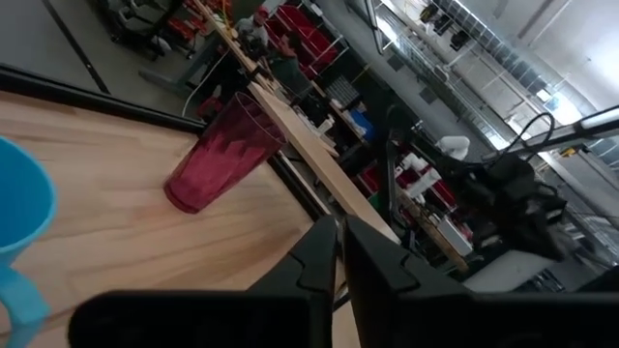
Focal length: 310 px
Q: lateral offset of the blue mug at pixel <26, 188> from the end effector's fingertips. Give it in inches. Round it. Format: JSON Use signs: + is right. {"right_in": -7}
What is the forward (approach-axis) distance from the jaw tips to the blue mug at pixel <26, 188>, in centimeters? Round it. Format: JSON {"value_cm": 7}
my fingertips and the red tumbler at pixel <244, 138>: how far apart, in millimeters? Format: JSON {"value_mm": 288}
